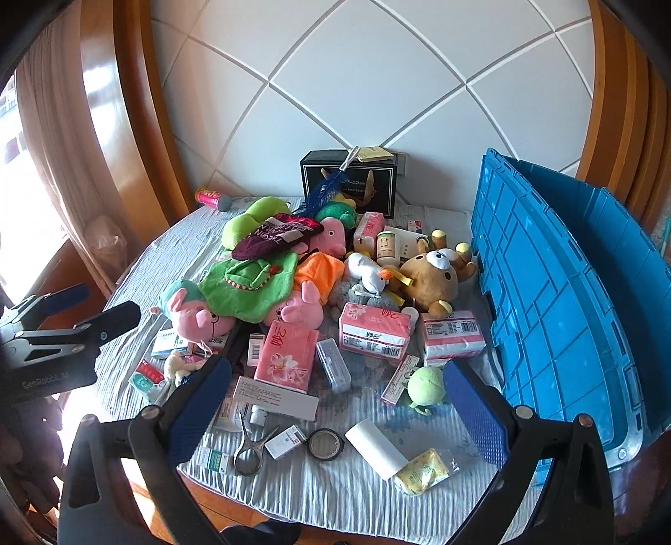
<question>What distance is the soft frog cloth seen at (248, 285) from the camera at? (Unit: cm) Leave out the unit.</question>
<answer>49.4</answer>
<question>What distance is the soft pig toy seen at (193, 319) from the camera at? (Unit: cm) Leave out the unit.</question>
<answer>42.3</answer>
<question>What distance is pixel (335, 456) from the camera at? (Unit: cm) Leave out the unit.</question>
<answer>33.7</answer>
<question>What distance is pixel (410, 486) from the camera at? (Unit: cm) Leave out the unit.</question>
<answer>28.9</answer>
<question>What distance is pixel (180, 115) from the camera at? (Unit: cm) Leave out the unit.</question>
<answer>72.3</answer>
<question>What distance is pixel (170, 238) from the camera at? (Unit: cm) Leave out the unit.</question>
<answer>81.0</answer>
